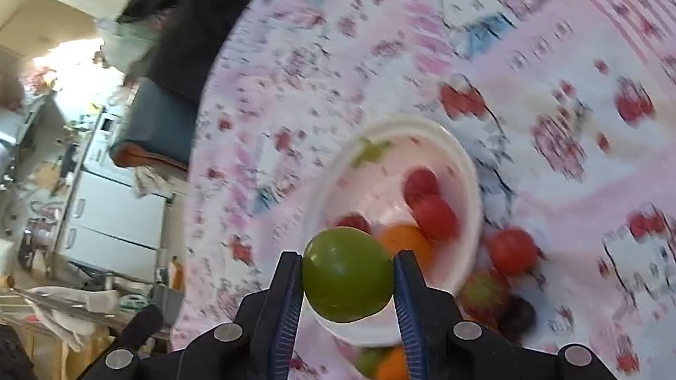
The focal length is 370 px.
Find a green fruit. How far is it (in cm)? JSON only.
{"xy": [347, 271], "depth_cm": 12.0}
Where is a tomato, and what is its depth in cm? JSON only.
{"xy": [514, 255], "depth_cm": 20.4}
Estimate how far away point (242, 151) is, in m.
0.543
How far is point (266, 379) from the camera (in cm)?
6.6
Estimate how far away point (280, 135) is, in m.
0.506
